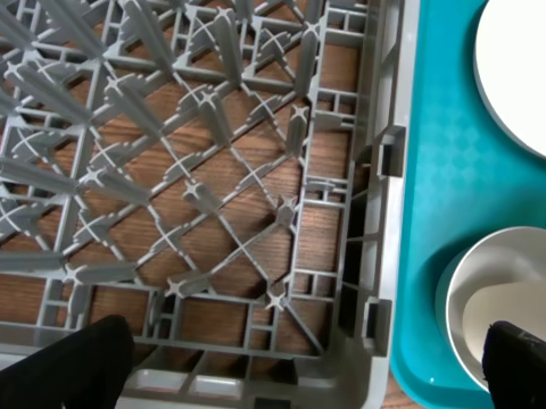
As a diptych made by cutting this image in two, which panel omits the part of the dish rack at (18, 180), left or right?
right
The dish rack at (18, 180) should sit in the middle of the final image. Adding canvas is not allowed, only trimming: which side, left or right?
right
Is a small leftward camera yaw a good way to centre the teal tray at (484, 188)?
no
